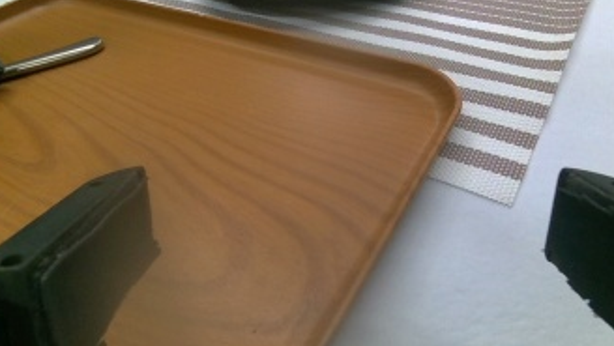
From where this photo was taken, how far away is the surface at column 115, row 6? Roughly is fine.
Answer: About 0.32 meters
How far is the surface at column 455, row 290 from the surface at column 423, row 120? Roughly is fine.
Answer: About 0.09 meters
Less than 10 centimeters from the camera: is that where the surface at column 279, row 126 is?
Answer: No
